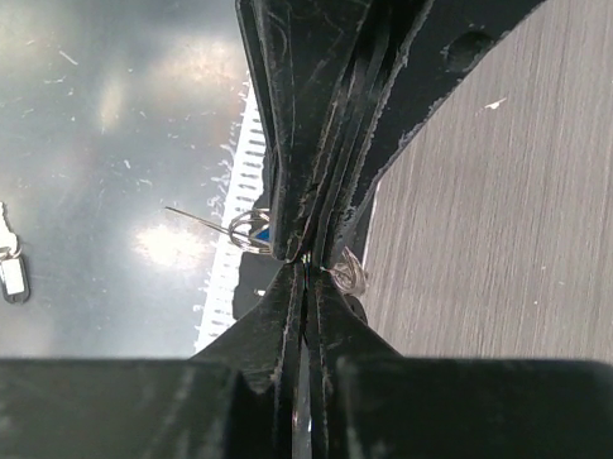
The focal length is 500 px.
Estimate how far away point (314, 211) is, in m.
0.122
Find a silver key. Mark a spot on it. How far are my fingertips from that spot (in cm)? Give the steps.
Where the fingertips would meet: at (304, 276), depth ~ 14.9 cm
Silver key: at (4, 245), depth ~ 46.1 cm
Forward = object depth - fingertip depth = 46.1 - 14.9 = 31.2 cm
Right of the fingertips ~ -28.8 cm
Down from the fingertips ~ 0.9 cm
Total distance = sqrt(forward**2 + right**2 + down**2) = sqrt(31.2**2 + (-28.8)**2 + 0.9**2) = 42.5 cm
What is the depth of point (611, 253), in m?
0.481
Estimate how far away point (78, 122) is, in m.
0.475
